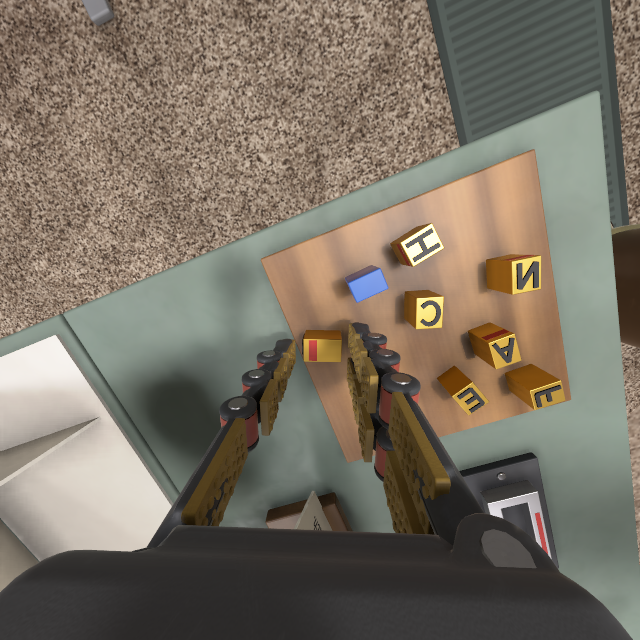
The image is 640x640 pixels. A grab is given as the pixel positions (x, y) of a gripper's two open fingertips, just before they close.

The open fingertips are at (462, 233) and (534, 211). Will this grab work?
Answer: No

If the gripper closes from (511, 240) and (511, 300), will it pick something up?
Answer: Yes

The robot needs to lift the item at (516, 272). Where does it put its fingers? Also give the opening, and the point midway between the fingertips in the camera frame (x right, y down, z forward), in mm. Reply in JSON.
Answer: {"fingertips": [[500, 238], [520, 299]], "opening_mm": 48, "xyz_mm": [135, -36, 182]}

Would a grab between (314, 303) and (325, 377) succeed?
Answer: Yes

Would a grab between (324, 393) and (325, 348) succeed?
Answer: No

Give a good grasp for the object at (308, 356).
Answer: [[321, 365], [322, 317]]

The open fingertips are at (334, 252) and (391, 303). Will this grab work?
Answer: Yes

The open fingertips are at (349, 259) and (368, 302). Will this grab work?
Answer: Yes

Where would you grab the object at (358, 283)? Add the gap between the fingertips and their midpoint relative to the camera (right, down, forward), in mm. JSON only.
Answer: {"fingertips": [[351, 256], [372, 302]], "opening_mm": 37, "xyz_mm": [30, -29, 185]}

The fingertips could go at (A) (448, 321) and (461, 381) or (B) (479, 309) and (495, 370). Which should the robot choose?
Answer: B

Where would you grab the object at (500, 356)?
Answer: [[460, 351], [514, 331]]

